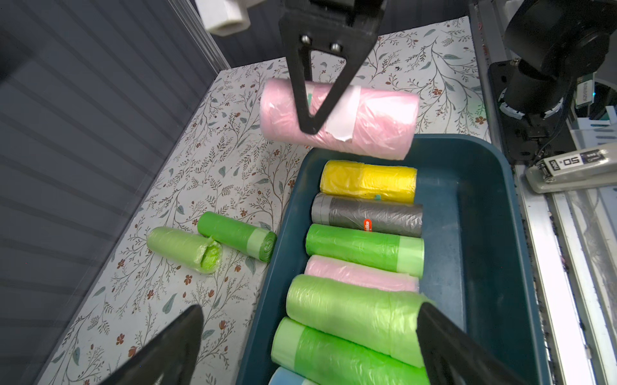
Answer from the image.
Q1. How much space is there between your fingertips and the pink roll at <350, 273>? Reply in plain English.
A1. Distance from the claw tips to the pink roll at <350, 273> is estimated at 169 millimetres.

Q2. Checking alignment with the pale green roll at <193, 250>: does the arm go left or right? Reply in plain English.
A2. With the gripper as reference, the pale green roll at <193, 250> sits to the left.

Q3. Tell me how much farther the gripper must advance to line up with the pale green roll at <193, 250>. Reply in plain English.
A3. The forward offset of the pale green roll at <193, 250> from the gripper's fingertips along the tool axis is 206 millimetres.

